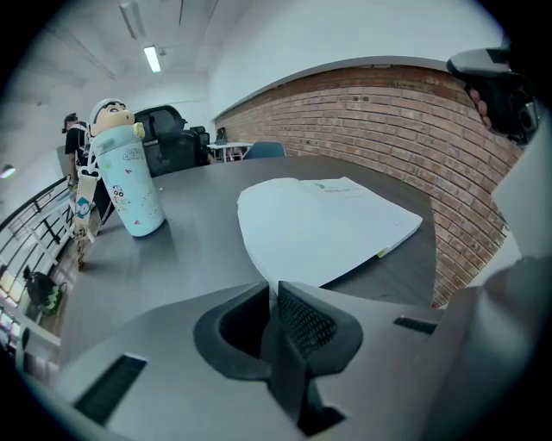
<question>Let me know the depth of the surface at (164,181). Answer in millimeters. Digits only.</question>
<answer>416</answer>
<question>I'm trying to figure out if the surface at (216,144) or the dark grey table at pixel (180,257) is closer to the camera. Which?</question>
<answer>dark grey table at pixel (180,257)</answer>
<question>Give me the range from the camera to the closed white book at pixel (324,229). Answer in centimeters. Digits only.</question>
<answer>18.2</answer>
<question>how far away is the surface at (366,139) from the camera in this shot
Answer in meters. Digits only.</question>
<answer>0.684</answer>
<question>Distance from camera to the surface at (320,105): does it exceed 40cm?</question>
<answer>Yes</answer>
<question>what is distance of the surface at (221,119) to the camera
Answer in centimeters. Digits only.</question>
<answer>293.8</answer>
